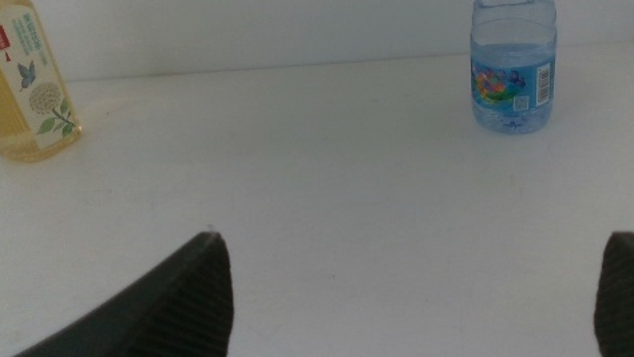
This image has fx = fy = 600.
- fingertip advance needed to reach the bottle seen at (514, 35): 35 centimeters.
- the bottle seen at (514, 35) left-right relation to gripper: Right.
